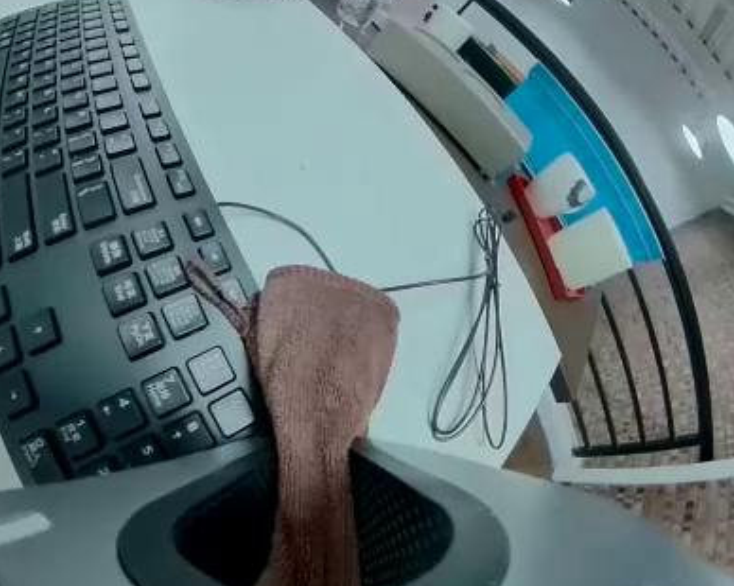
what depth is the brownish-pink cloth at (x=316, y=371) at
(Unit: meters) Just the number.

0.102

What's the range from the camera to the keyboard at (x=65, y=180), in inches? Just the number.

3.3

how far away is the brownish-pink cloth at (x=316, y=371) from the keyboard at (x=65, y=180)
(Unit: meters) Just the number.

0.149

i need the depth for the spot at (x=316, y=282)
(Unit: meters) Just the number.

0.116

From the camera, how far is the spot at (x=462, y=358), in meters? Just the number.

0.197

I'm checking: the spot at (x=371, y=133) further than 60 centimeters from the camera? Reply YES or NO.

NO

